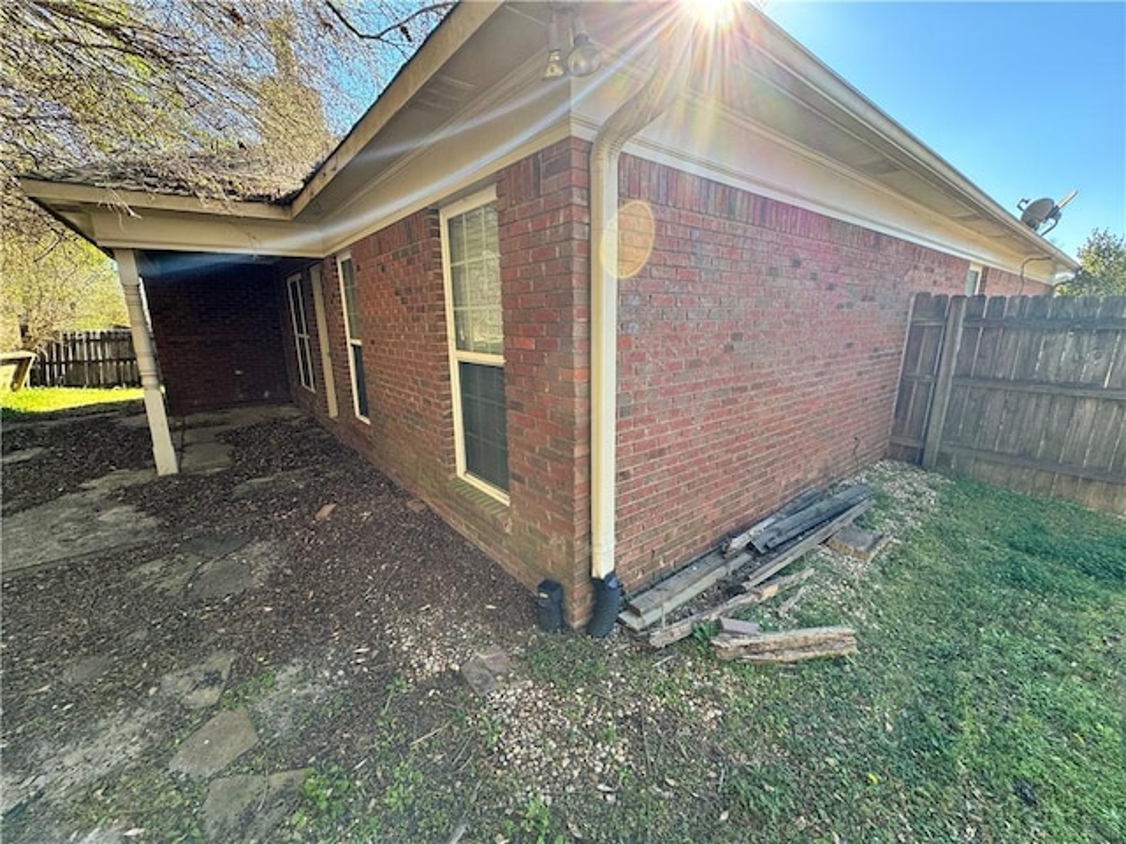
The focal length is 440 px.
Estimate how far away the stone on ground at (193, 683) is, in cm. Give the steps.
Edges: (160, 690), (235, 657)
True size ≈ 42.0 cm
Size in pixels = √((235 - 160)² + (690 - 657)²) = 82 px
Distance from the camera = focal length · true size / size in pixels = 440 · 42.0 / 82 = 225.4 cm
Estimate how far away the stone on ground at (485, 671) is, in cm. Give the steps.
Edges: (469, 686), (504, 651)
True size ≈ 26.3 cm
Size in pixels = √((504 - 469)² + (686 - 651)²) = 49 px
Distance from the camera = focal length · true size / size in pixels = 440 · 26.3 / 49 = 236.2 cm
